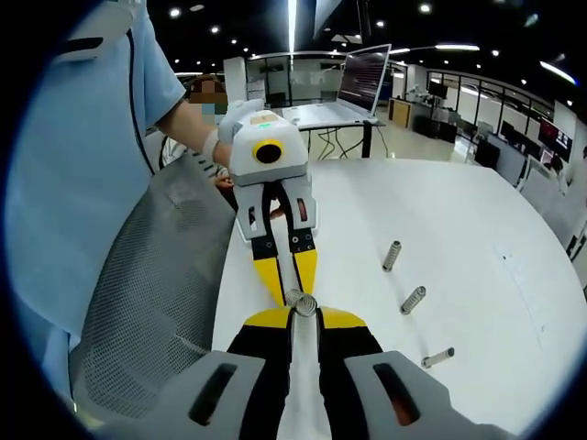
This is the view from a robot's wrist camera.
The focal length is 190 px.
### between pixel column 182, row 197 and pixel column 159, row 295 which is further from camera
pixel column 182, row 197

### I'd like the distance from the camera to pixel column 421, row 290. In inches, please. Leave out the unit.
7.4

### In terms of depth, which comes first from the camera: pixel column 448, row 198 or pixel column 430, row 173?
pixel column 448, row 198

### Which is closer to the camera if you compare pixel column 457, row 218 and pixel column 203, row 249?
pixel column 203, row 249

